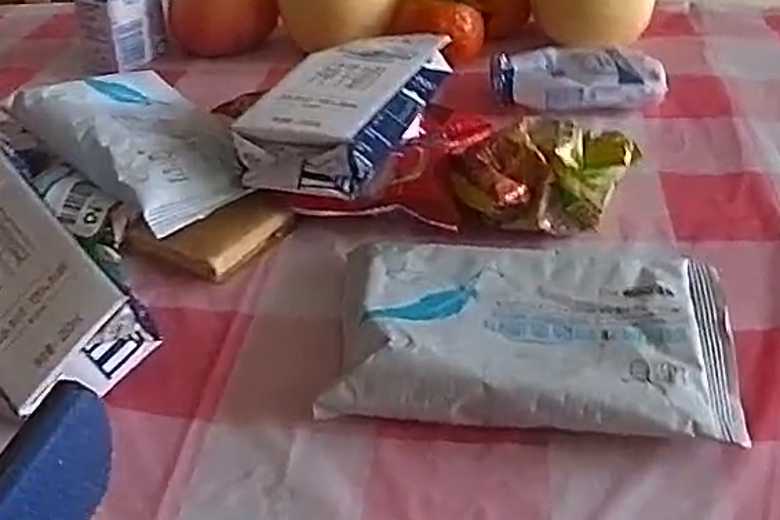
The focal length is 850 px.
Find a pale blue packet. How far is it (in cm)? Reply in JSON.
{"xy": [531, 340], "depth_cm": 27.7}
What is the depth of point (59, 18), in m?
0.62
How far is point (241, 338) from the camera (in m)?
0.30
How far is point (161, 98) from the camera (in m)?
0.41
